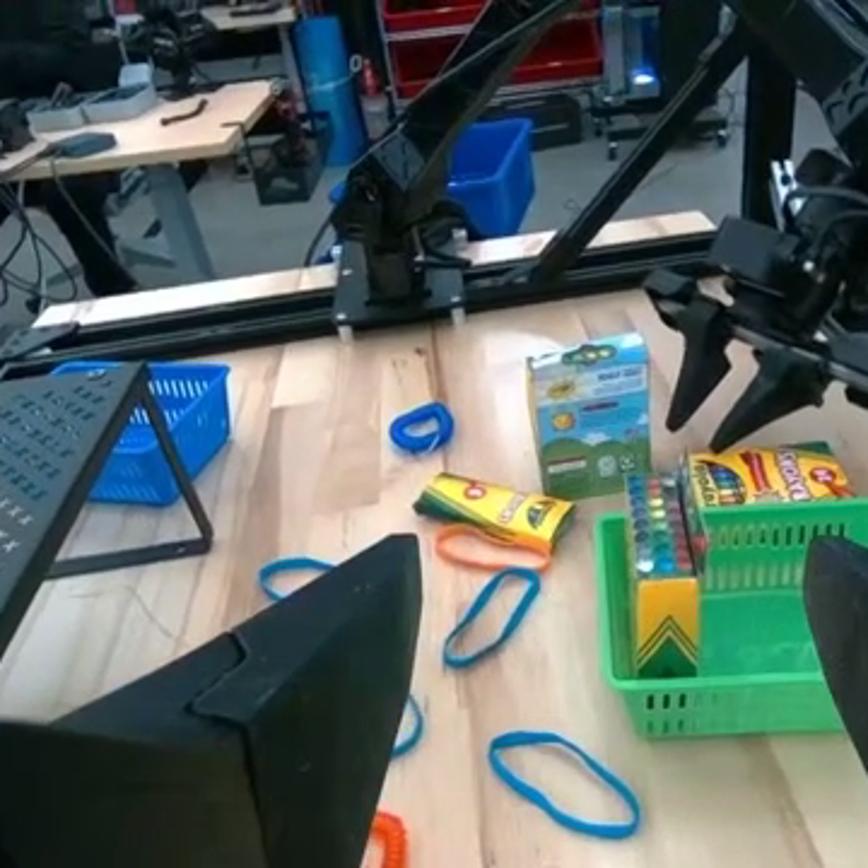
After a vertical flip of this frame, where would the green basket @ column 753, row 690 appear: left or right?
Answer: Right.
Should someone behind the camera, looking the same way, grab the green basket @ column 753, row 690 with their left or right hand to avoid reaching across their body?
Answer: Right.
